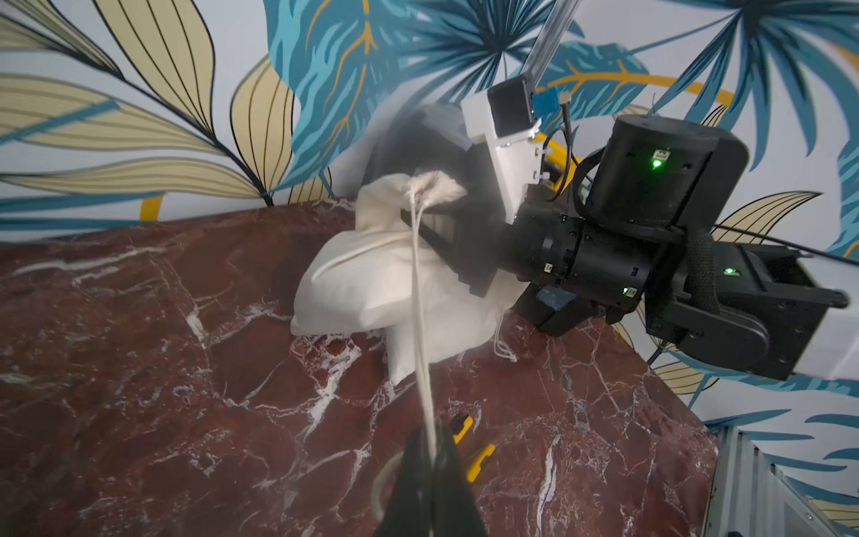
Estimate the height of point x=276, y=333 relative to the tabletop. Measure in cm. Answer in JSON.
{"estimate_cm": 0.0}

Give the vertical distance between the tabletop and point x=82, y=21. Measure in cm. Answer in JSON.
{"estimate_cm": 20.6}

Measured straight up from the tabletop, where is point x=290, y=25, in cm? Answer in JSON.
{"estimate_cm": 23.4}

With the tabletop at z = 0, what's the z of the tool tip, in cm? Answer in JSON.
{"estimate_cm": 26.9}

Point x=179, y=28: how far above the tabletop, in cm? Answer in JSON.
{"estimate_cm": 21.3}

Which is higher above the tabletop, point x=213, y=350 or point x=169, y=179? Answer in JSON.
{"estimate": "point x=169, y=179"}

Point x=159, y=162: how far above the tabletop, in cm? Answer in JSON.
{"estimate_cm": 7.6}

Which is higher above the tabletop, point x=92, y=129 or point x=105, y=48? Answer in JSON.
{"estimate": "point x=105, y=48"}

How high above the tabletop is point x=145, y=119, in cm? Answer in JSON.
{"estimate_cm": 12.6}

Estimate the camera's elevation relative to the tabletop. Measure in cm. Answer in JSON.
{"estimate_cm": 36.6}

